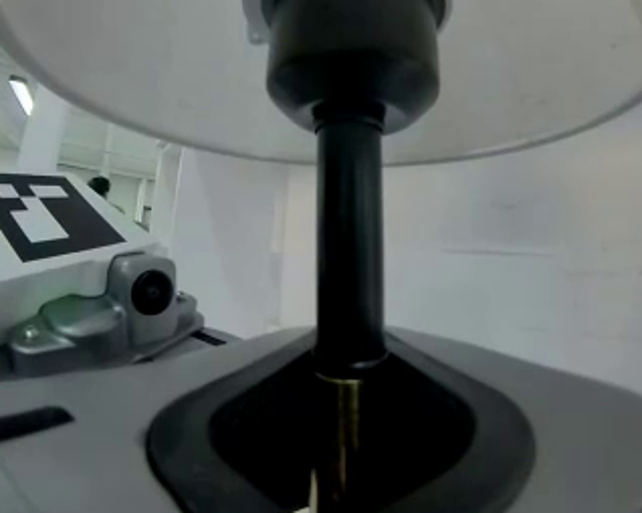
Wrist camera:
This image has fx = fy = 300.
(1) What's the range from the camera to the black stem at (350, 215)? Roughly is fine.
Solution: 8 centimetres
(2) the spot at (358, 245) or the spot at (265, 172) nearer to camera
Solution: the spot at (358, 245)
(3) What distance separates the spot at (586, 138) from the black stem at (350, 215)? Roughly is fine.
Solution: 36 centimetres
